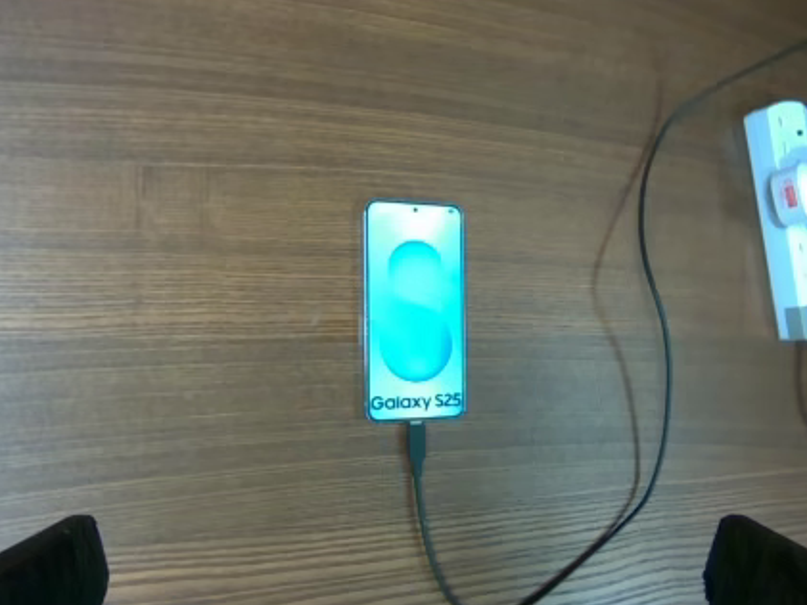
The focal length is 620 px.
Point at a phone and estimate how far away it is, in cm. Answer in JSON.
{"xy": [413, 230], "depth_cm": 41.9}
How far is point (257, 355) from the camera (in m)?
0.388
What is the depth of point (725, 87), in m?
0.538
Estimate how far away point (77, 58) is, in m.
0.357
